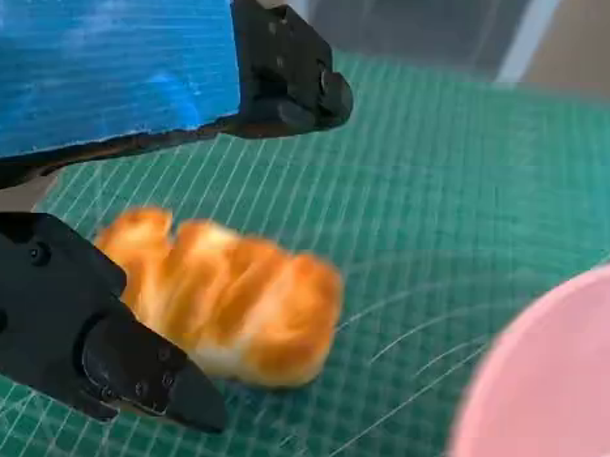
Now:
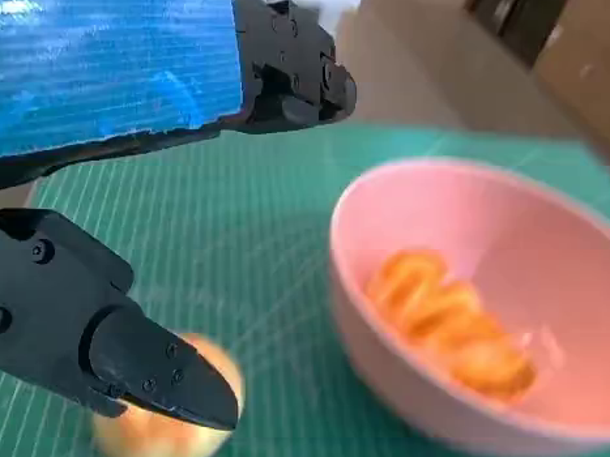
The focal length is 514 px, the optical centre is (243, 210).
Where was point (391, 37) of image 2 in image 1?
out of view
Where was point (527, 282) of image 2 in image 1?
out of view
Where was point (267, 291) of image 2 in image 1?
[352, 402]
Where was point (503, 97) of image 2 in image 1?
out of view
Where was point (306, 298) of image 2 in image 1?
[420, 431]
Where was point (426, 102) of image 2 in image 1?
out of view
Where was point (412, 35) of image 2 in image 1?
out of view
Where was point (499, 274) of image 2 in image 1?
out of view
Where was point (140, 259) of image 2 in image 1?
hidden
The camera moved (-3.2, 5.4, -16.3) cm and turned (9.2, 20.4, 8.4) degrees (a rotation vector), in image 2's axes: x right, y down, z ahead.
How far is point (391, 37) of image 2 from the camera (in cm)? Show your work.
In image 1: out of view, so can't triangulate
Depth ≈ 270.4 cm
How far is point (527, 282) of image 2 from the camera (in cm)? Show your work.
In image 1: out of view, so can't triangulate
Depth ≈ 34.6 cm
